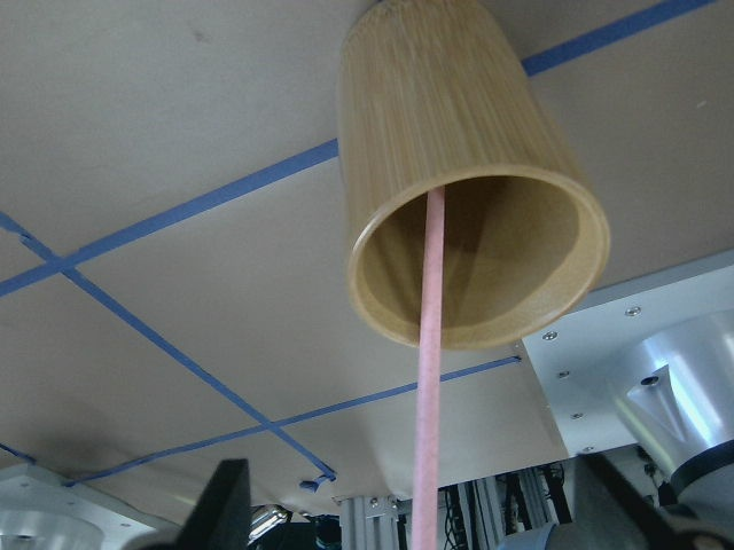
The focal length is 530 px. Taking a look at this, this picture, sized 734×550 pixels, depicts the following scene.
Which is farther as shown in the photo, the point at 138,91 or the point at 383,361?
the point at 383,361

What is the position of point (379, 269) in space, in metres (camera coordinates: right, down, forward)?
(0.004, -0.002, 0.194)

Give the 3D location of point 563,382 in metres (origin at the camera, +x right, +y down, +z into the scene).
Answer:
(0.165, 0.091, 0.454)

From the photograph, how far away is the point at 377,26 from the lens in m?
0.215

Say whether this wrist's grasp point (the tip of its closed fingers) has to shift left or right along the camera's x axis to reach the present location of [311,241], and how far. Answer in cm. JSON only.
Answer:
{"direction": "left", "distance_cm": 4.8}

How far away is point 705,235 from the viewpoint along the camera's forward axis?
1.142 ft

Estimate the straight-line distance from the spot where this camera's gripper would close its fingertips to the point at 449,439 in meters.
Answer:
0.407

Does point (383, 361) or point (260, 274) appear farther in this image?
point (383, 361)

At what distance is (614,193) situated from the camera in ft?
1.038

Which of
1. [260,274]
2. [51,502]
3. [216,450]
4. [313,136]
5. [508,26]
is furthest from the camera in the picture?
[51,502]

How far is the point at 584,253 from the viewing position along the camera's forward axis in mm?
170

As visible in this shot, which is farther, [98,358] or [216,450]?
[216,450]

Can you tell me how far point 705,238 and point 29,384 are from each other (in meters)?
0.515

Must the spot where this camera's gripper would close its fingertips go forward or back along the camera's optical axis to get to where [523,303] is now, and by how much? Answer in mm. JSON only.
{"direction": "forward", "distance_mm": 32}

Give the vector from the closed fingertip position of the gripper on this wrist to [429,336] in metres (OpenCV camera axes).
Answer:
(0.009, -0.037, 0.022)

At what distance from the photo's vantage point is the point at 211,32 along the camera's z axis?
234mm

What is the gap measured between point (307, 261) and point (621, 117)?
0.647ft

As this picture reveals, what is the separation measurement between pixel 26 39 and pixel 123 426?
0.359 meters

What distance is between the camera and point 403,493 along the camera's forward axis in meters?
0.647

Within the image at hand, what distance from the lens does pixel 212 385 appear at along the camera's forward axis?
0.445 metres

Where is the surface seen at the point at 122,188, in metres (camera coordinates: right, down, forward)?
(-0.136, -0.048, 0.292)

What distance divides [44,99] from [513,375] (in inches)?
15.25

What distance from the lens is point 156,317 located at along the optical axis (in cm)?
37.6

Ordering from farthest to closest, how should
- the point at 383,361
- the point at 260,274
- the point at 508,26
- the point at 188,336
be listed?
the point at 383,361 > the point at 188,336 > the point at 260,274 > the point at 508,26

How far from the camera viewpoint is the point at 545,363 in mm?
433

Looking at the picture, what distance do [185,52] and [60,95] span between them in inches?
2.60
